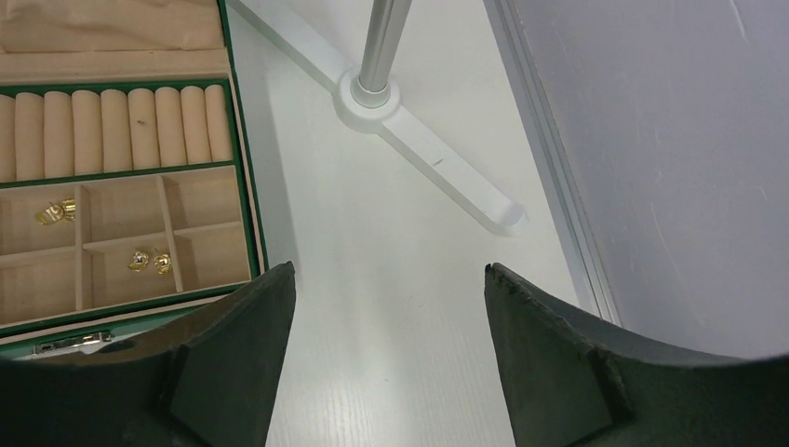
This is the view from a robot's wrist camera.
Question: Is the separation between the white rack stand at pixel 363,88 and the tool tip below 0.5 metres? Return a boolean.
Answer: true

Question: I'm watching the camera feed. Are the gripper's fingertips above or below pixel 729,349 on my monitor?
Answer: The gripper's fingertips appear above pixel 729,349 in the picture.

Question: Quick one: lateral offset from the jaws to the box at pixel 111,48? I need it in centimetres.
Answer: 19 centimetres left or so.

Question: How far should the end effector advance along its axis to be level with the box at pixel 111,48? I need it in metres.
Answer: 0.18 metres or so.

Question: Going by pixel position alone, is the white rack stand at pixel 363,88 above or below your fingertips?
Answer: In the picture, the white rack stand at pixel 363,88 is above the fingertips.

